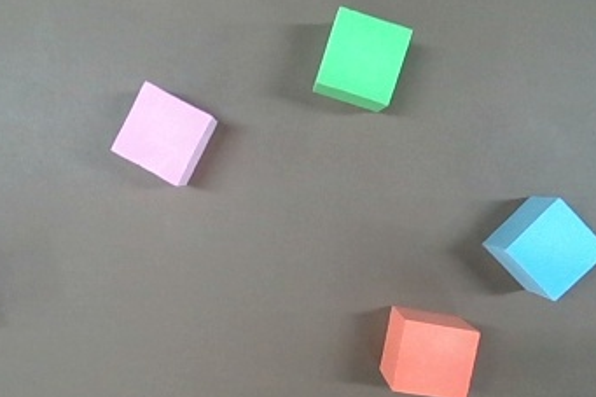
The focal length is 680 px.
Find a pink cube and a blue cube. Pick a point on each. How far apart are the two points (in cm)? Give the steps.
Pink cube: at (165, 132), depth ≈ 53.7 cm
Blue cube: at (546, 245), depth ≈ 53.9 cm
Difference across the image ≈ 31.6 cm
Depth difference = 53.9 - 53.7 = 0.2 cm
Straight-line distance = √(difference across the image² + depth difference²) = √(31.6² + 0.2²) = 31.6 cm
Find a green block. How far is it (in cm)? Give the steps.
Location: (367, 48)
Edges: (349, 101), (376, 18)
Apparent size = √((376 - 349)² + (101 - 18)²) = 87 px
True size ≈ 6.6 cm
Depth = focal length · true size / apparent size = 680 · 6.6 / 87 = 51.6 cm
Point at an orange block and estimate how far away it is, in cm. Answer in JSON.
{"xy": [429, 354], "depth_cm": 55.0}
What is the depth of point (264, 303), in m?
0.610
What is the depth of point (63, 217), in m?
0.605
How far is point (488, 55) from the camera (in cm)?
58.4
